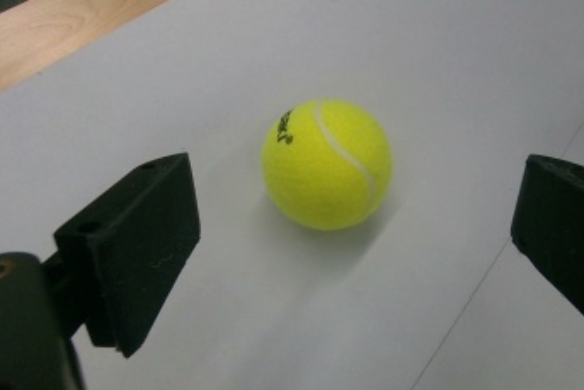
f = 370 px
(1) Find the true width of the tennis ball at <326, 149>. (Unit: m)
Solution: 0.061 meters
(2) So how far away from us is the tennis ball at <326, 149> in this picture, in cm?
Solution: 15.8 centimeters
